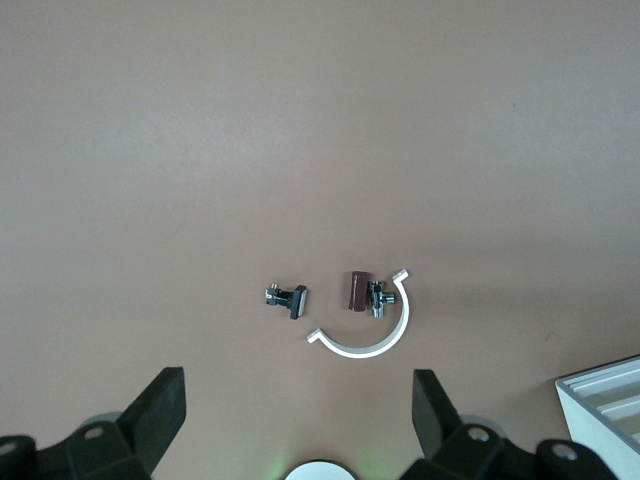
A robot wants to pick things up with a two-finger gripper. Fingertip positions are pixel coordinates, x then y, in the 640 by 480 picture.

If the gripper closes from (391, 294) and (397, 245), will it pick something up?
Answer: No

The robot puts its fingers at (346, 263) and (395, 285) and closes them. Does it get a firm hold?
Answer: No

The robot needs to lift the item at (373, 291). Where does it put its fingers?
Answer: [[360, 314], [375, 274]]

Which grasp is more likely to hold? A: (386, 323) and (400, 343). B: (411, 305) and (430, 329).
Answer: A

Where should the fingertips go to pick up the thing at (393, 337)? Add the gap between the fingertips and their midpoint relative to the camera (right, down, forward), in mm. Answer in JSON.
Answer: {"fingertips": [[375, 329], [394, 354]], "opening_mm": 54, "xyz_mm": [104, 164, 651]}

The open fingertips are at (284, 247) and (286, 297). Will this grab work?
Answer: No

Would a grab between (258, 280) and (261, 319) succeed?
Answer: No

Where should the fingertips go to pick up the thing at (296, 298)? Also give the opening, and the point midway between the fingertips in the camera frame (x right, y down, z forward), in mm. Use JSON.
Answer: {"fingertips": [[290, 276], [291, 324]], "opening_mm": 83, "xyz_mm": [-53, 94, 644]}

